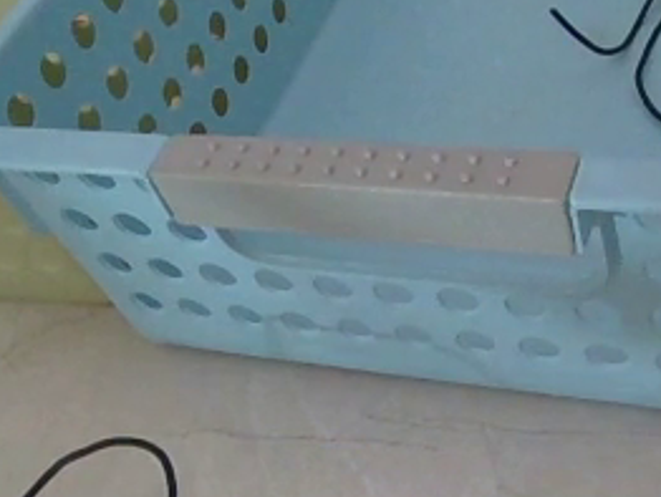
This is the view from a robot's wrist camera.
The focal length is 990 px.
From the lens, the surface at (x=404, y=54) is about 33.1 cm away.
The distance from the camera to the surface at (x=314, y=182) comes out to 17.2 cm.
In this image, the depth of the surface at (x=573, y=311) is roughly 19.0 cm.
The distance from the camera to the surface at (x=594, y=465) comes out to 21.0 cm.
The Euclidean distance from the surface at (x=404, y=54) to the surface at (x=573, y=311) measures 16.2 cm.
